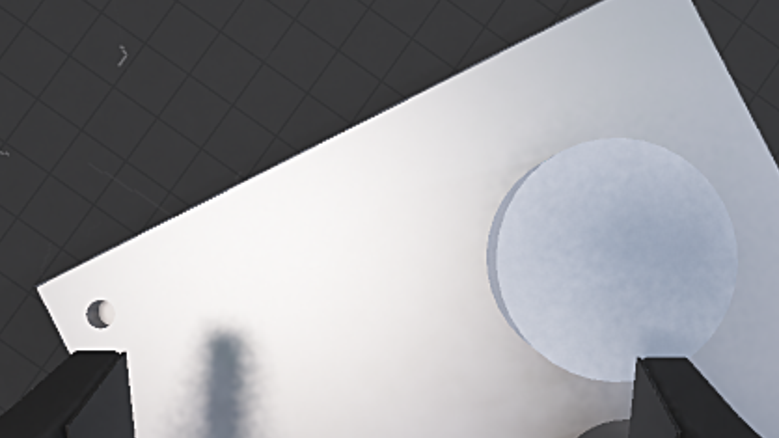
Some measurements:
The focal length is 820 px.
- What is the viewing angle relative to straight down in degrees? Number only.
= 2
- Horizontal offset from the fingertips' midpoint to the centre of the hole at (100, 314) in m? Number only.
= 0.066
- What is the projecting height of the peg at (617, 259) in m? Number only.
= 0.019
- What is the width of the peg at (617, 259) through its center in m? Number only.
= 0.051
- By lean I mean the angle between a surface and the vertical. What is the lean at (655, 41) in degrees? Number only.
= 90
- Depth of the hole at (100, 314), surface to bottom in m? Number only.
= 0.008
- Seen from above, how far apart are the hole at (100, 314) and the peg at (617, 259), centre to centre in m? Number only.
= 0.113
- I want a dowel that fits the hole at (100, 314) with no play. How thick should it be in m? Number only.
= 0.006
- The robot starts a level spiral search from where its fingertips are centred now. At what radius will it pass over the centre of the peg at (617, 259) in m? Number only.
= 0.054
